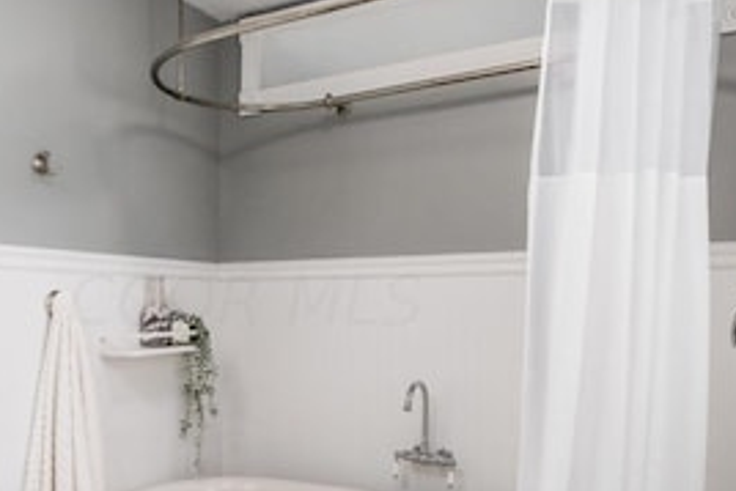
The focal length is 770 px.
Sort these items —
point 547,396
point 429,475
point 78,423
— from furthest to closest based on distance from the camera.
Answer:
point 429,475 → point 78,423 → point 547,396

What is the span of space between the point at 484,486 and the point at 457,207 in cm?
95

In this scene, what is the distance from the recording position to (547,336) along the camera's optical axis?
182cm

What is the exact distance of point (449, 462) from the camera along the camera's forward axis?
2600 millimetres

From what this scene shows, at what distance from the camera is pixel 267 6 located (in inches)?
123

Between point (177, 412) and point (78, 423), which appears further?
point (177, 412)

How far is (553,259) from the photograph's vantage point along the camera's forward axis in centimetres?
182

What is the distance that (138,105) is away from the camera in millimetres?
2754

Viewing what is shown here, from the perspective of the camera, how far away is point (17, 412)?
211 centimetres

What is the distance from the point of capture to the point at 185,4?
3022mm

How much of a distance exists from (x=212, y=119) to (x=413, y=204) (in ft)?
3.15

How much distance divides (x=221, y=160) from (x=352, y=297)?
853 millimetres

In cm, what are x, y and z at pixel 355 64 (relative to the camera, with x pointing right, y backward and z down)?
(-7, -294, -66)

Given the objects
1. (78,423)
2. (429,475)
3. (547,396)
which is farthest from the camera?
(429,475)

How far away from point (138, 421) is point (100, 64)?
1249 mm

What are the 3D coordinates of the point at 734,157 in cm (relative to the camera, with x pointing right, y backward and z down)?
(102, -245, -24)

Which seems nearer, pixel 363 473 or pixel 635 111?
pixel 635 111

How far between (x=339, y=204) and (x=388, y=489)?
1.06 metres

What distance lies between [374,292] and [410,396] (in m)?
0.40

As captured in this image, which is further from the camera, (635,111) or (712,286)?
(712,286)

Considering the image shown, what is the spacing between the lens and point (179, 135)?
9.76ft

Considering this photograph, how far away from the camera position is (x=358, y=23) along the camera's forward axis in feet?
9.63

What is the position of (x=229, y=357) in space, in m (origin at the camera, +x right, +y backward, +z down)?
(-0.58, -3.07, 0.46)
